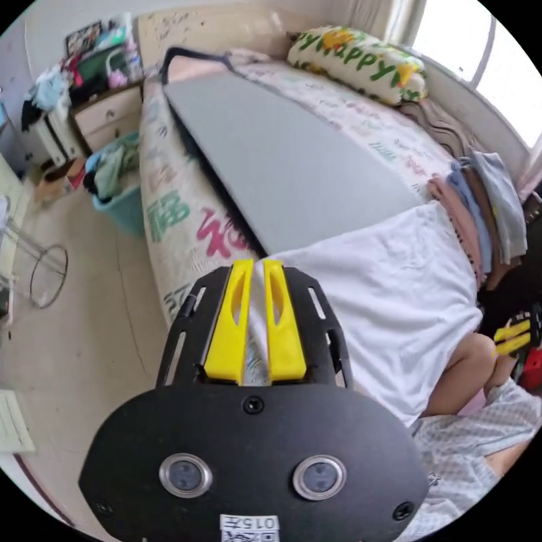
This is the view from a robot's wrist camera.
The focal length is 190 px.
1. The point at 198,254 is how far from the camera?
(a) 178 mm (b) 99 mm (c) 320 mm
c
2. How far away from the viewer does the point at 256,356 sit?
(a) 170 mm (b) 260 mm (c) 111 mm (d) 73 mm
b
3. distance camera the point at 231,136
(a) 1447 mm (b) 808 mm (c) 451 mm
c
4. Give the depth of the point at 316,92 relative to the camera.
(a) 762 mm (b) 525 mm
a
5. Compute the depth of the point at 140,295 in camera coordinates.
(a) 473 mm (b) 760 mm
b
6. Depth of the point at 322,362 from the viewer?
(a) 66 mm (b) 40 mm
a
